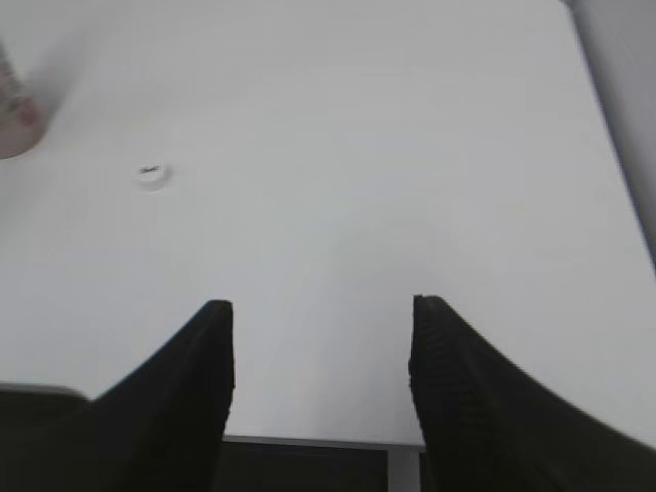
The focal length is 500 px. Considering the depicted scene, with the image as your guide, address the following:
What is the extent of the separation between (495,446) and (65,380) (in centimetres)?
34.3

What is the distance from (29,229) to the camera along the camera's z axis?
40.1 cm

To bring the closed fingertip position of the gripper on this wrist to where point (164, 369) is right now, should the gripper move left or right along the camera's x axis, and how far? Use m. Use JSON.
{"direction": "left", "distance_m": 0.027}

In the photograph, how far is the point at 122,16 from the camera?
0.565 m

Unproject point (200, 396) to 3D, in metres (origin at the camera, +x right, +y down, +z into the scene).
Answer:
(-0.023, 0.030, 0.091)

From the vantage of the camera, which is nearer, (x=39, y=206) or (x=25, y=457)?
(x=25, y=457)

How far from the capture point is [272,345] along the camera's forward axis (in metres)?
0.362

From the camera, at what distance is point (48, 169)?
43.6cm

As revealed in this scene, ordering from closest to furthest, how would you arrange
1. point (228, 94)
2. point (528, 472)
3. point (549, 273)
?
point (528, 472) < point (549, 273) < point (228, 94)

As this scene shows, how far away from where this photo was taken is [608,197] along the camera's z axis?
46.0 cm

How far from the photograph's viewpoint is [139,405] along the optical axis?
0.248ft

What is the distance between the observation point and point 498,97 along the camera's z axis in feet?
1.745

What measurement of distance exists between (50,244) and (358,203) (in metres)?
0.249

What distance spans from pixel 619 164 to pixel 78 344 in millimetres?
516

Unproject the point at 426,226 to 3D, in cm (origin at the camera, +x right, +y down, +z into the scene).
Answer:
(8.3, -0.1, 43.1)

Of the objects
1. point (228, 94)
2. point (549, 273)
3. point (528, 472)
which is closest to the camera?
point (528, 472)

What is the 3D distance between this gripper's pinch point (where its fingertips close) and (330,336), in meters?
0.254

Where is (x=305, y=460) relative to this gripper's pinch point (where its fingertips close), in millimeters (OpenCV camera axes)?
(-15, 124, 204)

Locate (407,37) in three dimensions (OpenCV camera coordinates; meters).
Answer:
(0.088, -0.219, 0.582)

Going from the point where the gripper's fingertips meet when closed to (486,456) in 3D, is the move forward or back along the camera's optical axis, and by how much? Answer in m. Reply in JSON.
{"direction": "back", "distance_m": 0.048}

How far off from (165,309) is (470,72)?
0.402 metres

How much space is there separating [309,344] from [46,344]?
7.14 inches

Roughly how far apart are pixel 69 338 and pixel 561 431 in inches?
14.23

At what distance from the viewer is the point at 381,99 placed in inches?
20.45

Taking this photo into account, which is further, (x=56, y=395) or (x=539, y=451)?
(x=56, y=395)

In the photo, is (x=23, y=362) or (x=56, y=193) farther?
(x=56, y=193)

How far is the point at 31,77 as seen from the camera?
0.498 m
